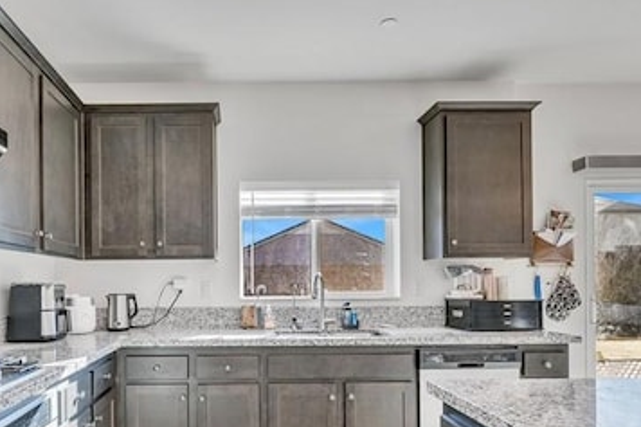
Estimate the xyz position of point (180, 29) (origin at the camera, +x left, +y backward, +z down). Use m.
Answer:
(0.80, -2.87, -1.01)

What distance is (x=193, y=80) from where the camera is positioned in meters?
3.57

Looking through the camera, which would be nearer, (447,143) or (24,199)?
(24,199)

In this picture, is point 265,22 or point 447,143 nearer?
point 265,22

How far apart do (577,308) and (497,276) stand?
2.26 feet

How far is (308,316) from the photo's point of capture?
11.6 feet

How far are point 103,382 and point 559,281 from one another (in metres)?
3.21

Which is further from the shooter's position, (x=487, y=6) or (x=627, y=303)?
(x=627, y=303)

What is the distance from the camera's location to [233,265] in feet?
11.6

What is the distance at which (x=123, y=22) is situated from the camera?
275 centimetres

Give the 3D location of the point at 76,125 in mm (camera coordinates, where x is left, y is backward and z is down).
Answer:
(1544, -3058, -553)

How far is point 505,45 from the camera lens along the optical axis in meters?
3.42

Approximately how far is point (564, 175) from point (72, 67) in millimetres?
3526

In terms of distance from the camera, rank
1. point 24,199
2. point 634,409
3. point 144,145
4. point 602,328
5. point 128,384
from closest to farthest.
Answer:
point 634,409 → point 24,199 → point 128,384 → point 144,145 → point 602,328

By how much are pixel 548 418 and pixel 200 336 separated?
222cm

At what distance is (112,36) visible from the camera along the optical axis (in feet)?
9.46

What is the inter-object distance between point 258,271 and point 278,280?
0.52 feet

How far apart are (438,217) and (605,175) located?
1.41m

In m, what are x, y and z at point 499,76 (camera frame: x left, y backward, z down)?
(-1.20, -3.90, -0.91)

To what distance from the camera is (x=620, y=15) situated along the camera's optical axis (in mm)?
3166

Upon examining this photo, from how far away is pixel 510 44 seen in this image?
3.40 meters

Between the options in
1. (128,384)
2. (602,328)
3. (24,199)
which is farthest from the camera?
(602,328)

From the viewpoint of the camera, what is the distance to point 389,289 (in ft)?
12.1
